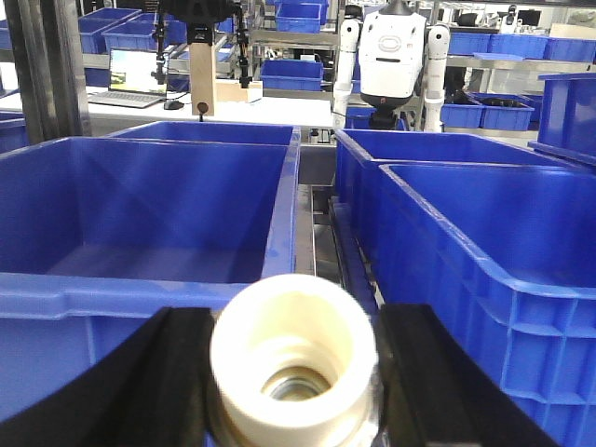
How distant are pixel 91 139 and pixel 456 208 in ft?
1.767

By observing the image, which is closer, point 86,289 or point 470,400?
point 470,400

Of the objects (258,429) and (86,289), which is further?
(86,289)

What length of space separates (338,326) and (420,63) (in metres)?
2.157

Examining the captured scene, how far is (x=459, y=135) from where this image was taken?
1.080 meters

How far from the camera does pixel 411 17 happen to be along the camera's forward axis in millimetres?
1981

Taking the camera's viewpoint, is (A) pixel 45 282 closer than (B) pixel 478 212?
Yes

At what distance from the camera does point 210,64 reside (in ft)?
5.362

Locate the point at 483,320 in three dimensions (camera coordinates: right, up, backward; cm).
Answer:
(14.0, -8.4, -32.8)

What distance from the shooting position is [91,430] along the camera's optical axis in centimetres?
6.6

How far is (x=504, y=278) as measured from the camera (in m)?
0.301

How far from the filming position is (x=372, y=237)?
0.687 m

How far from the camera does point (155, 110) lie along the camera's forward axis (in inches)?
67.34

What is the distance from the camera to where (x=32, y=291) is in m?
0.238

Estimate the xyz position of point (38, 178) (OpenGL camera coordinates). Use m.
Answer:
(-0.310, 0.030, -0.580)

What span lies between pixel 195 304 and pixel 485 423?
0.183 metres

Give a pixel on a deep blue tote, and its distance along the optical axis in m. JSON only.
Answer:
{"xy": [139, 205], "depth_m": 0.679}

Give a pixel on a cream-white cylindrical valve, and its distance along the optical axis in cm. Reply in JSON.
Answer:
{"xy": [292, 335], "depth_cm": 10.3}

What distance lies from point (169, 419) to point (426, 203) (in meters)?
0.421
